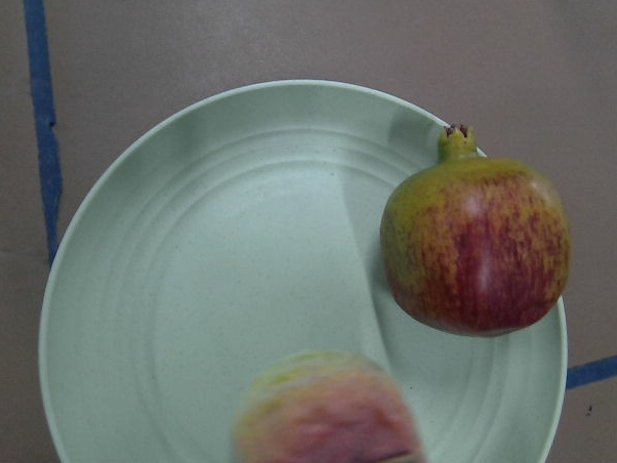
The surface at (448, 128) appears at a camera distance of 21.3 centimetres.
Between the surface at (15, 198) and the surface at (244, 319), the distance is 12.4 centimetres.
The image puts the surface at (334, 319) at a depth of 22.8 centimetres.
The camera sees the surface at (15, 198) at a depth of 22.5 centimetres.
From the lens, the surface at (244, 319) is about 22.2 centimetres away.
